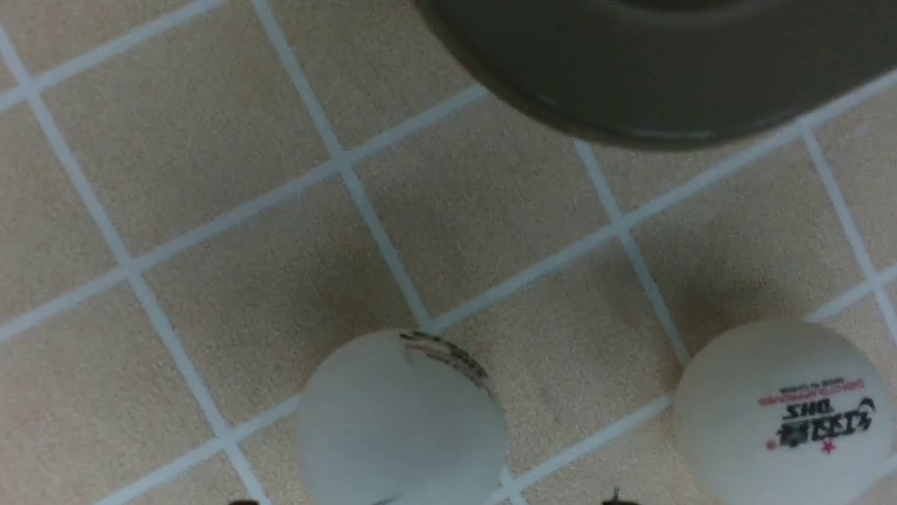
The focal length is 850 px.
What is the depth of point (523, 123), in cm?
18.0
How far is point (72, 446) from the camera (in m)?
0.17
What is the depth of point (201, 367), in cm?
17.2
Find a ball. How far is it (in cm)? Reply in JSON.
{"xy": [783, 413], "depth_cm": 15.3}
